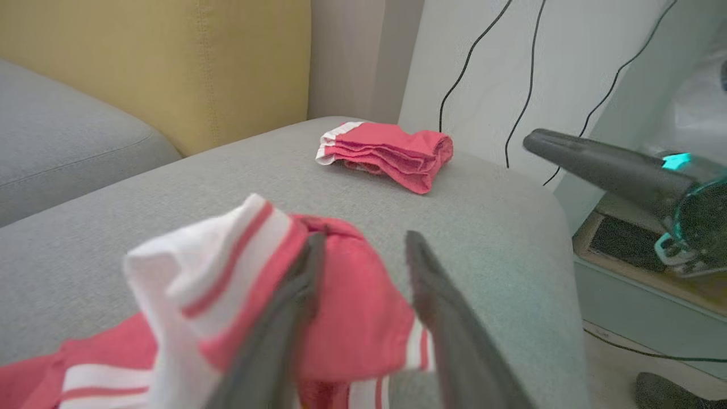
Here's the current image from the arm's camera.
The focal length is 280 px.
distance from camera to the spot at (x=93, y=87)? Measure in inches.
roughly 23.1 in
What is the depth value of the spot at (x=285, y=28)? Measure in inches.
roughly 21.4 in
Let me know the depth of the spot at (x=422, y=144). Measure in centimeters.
roughly 34.9 cm
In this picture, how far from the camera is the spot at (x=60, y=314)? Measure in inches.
roughly 6.3 in
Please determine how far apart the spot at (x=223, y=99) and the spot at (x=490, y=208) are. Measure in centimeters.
roughly 48.9 cm
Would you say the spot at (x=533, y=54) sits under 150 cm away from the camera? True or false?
true
